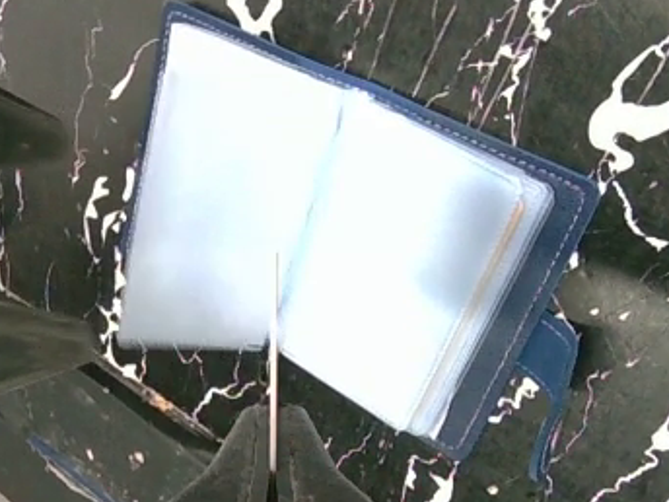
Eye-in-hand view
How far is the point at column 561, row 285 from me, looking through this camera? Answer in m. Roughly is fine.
0.23 meters
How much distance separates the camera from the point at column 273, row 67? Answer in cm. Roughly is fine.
25 centimeters
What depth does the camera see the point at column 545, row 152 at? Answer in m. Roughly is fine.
0.22 meters
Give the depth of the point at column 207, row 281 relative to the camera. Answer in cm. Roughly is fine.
29 centimeters
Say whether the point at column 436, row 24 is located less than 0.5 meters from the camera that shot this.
yes
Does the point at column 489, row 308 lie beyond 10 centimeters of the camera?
yes
